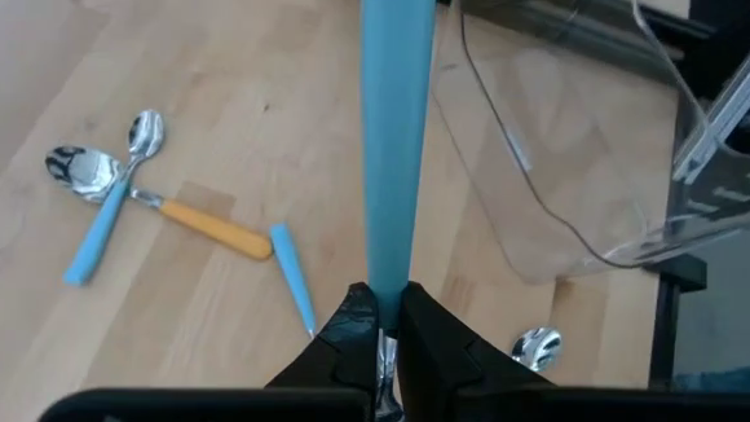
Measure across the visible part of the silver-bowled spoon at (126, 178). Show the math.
True span ~ 15.4 cm
Endpoints: (79, 285), (156, 113)
Span in pixels = sqrt((156 - 79)**2 + (285 - 113)**2) = 188 px
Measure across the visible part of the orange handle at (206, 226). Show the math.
True span ~ 9.7 cm
Endpoints: (161, 208), (272, 252)
Span in pixels = sqrt((272 - 161)**2 + (252 - 208)**2) = 119 px
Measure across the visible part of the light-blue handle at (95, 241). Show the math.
True span ~ 9.4 cm
Endpoints: (72, 285), (129, 179)
Span in pixels = sqrt((129 - 72)**2 + (285 - 179)**2) = 120 px
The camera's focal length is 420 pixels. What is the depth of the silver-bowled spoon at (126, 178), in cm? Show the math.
Depth = focal length * true span / span in pixels = 420 * 15.4 / 188 = 34.4 cm
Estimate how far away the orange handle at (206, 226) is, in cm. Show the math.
Depth = focal length * true span / span in pixels = 420 * 9.7 / 119 = 34.2 cm
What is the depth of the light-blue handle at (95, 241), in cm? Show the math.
Depth = focal length * true span / span in pixels = 420 * 9.4 / 120 = 32.9 cm
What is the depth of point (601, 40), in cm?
43.4
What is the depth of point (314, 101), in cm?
39.2
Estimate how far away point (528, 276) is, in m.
0.360
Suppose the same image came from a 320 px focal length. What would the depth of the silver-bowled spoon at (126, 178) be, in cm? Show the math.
Depth = focal length * true span / span in pixels = 320 * 15.4 / 188 = 26.2 cm
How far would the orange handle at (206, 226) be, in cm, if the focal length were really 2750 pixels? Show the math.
Depth = focal length * true span / span in pixels = 2750 * 9.7 / 119 = 224.2 cm
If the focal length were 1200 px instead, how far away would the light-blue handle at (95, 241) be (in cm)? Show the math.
Depth = focal length * true span / span in pixels = 1200 * 9.4 / 120 = 94.0 cm
